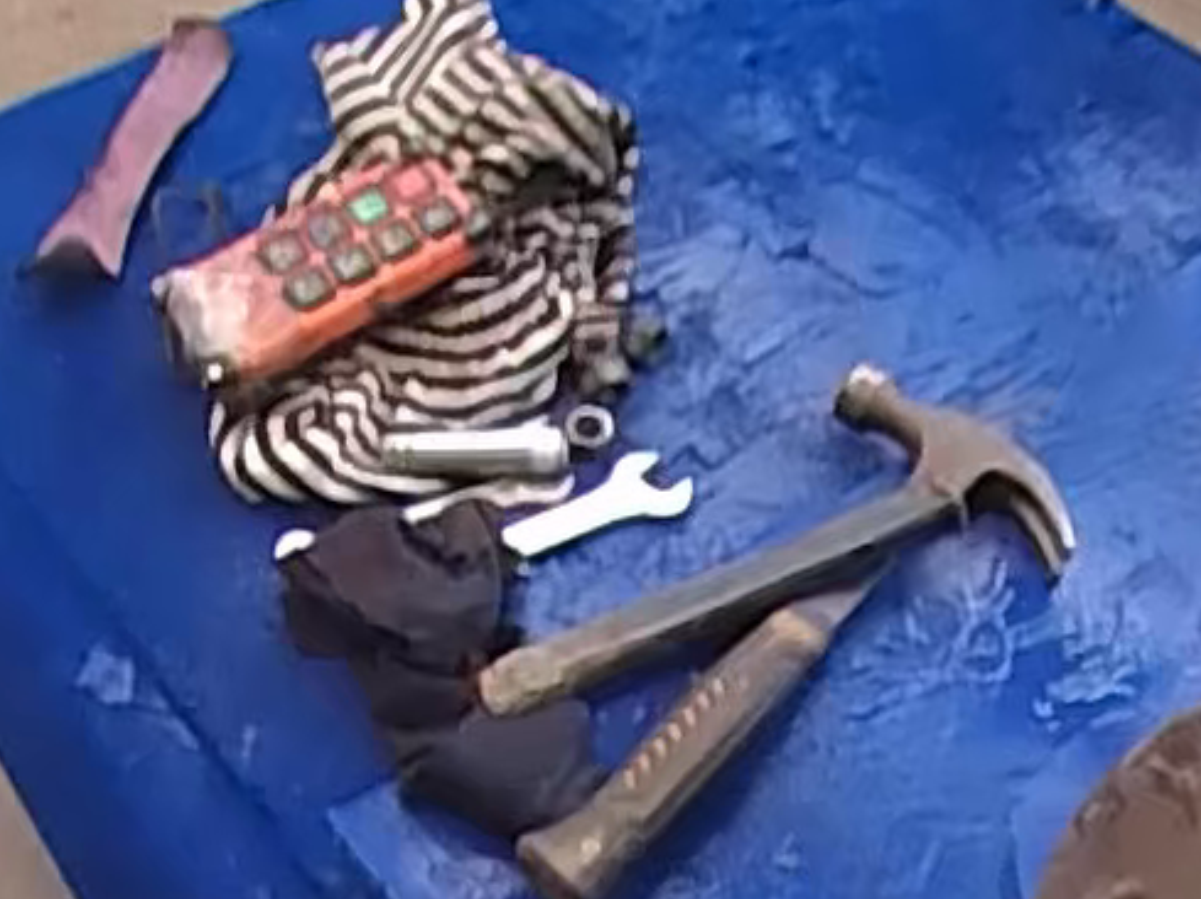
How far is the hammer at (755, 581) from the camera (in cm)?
77.9
